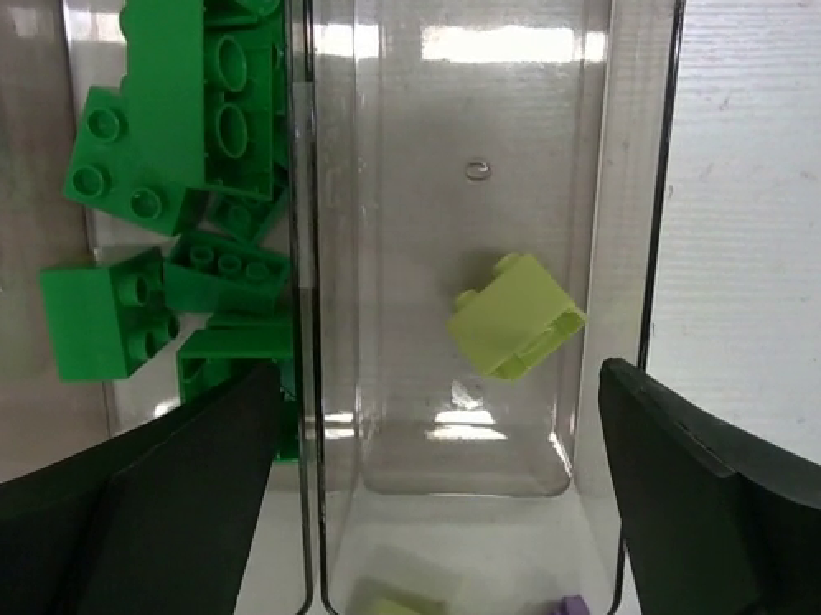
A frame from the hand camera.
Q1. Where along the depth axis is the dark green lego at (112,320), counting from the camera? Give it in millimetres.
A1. About 173 millimetres

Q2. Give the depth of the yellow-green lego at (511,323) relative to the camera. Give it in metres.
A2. About 0.186 metres

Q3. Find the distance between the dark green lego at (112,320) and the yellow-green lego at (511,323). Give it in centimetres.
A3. About 10.8 centimetres

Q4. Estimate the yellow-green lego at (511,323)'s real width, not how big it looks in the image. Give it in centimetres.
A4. About 3.3 centimetres

